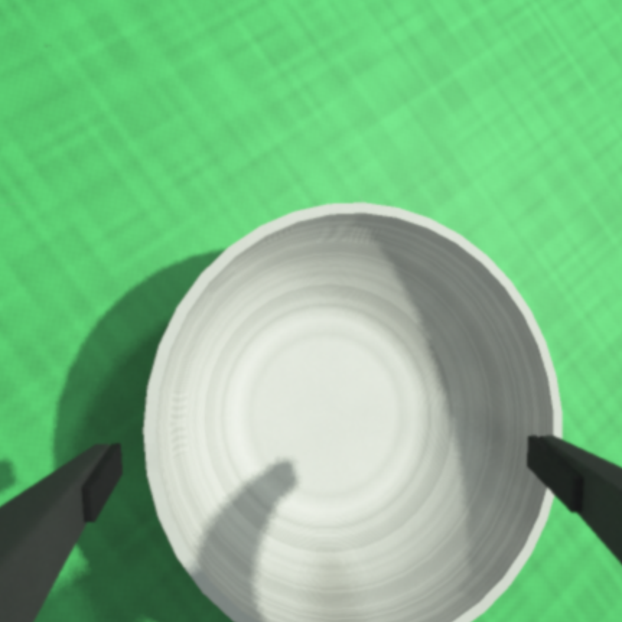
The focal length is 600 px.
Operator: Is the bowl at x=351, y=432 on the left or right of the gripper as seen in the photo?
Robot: right
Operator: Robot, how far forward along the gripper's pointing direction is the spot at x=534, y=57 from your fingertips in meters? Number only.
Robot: 0.127
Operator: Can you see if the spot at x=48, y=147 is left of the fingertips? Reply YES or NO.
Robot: YES.
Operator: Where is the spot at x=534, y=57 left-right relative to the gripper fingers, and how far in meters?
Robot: 0.095 to the right
